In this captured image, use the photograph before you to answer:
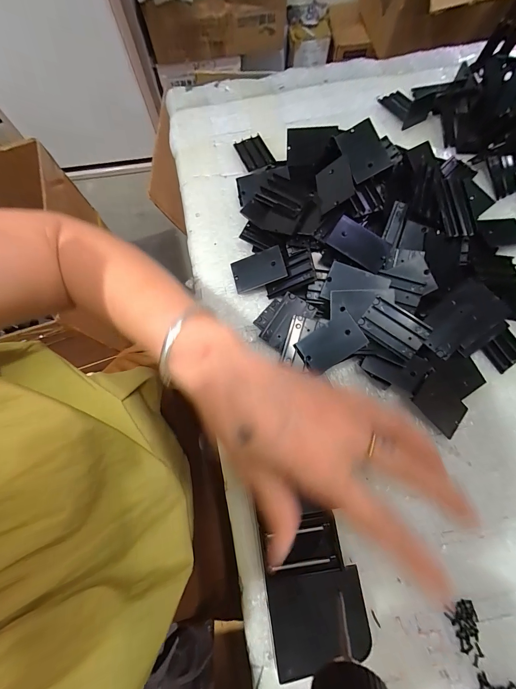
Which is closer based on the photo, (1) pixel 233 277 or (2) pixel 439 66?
(1) pixel 233 277

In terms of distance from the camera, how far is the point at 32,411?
0.576 feet

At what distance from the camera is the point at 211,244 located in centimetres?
32.3

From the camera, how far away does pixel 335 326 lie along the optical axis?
263 millimetres

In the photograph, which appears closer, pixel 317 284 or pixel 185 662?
pixel 317 284

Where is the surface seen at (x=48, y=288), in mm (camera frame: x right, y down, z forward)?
(-159, -43, 219)

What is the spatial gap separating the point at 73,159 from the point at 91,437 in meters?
2.362

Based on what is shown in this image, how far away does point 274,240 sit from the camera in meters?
0.300

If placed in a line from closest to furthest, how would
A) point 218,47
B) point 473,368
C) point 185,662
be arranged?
point 473,368 → point 185,662 → point 218,47

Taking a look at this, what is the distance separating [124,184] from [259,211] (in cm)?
143.8

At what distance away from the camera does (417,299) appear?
0.868 ft

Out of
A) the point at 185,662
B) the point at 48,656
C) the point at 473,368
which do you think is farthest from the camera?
the point at 185,662

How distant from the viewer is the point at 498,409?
27.2cm

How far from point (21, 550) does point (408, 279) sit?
32.6cm

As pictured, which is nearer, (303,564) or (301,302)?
(303,564)

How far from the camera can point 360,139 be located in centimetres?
28.9

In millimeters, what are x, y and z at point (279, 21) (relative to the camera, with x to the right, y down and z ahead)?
(78, -1152, 1032)

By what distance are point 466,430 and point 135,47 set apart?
156.5cm

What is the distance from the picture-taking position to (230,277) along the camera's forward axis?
0.311m

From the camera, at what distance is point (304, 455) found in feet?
0.464

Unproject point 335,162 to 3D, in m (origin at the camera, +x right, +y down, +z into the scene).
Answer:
(0.078, -0.182, 0.288)

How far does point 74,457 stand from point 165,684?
0.875 metres

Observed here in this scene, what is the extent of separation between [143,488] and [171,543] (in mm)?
51
